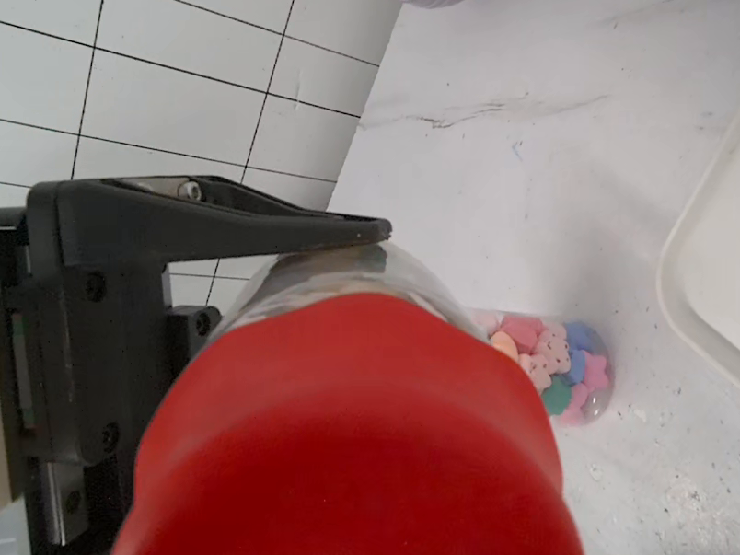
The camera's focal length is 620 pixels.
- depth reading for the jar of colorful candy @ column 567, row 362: 35 centimeters
